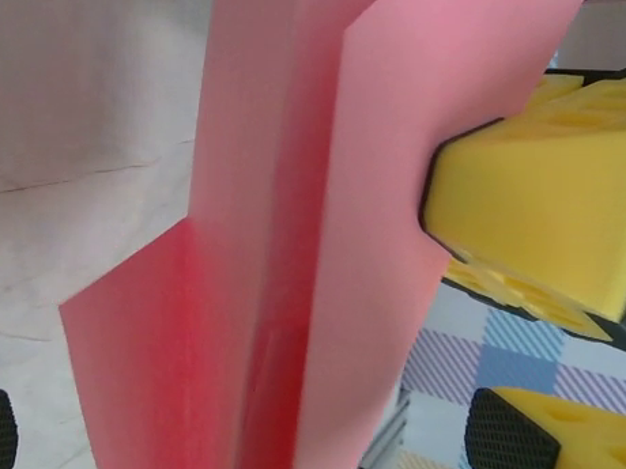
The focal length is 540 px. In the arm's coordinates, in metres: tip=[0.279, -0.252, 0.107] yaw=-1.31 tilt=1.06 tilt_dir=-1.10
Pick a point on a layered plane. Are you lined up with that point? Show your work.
Layered plane: at (268, 226)
Where the gripper would land if lowered straight down: (239, 415)
Gap right in the image ≈ 0.000 m
Gap up in the image ≈ 0.035 m
Image right, in the arm's axes = (cos(yaw), sin(yaw)) = (cos(-1.31), sin(-1.31)) = (0.258, -0.966)
Image up, in the arm's axes = (-sin(yaw), cos(yaw)) = (0.966, 0.258)
Move = gap right · image right + gap up · image up = 0.000 · (0.258, -0.966) + 0.035 · (0.966, 0.258) = (0.034, 0.009) m
New position = tip + move = (0.279, -0.252) + (0.034, 0.009) = (0.313, -0.243) m
Distance to move = √(0.034² + 0.009²) = 0.035 m
Lined up (within 0.02 m)? 0.035 ≥ 0.02, so no
